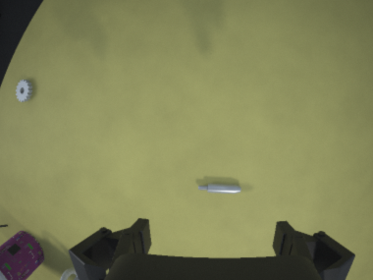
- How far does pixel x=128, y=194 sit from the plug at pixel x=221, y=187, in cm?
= 11.7
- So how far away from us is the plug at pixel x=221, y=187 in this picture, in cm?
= 24.3
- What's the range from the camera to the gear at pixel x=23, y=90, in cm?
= 26.0
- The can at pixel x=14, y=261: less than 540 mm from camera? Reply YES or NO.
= YES.
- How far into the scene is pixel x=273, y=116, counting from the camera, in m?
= 0.232
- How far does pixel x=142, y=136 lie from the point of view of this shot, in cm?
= 25.5
